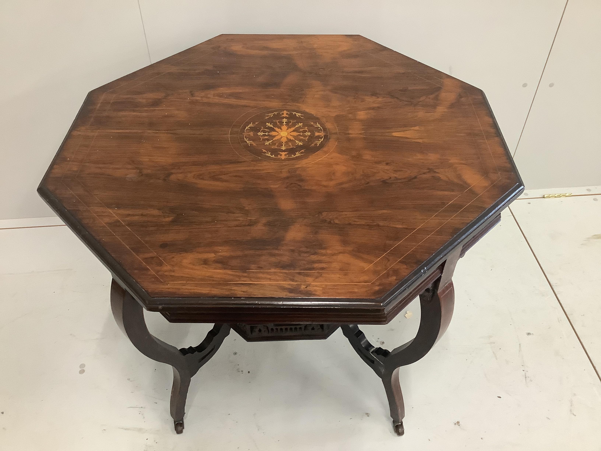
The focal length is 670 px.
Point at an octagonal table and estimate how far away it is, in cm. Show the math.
Location: (284, 193)
Opposite edges: (45, 201), (521, 190)
Apparent span = √((521 − 45)² + (201 − 190)²) = 476 px
True span ≈ 90.0 cm
Depth = focal length × true span / apparent span = 670 × 90.0 / 476 = 126.7 cm
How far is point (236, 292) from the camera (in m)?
1.078
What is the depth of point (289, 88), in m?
1.453
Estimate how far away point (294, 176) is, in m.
1.257
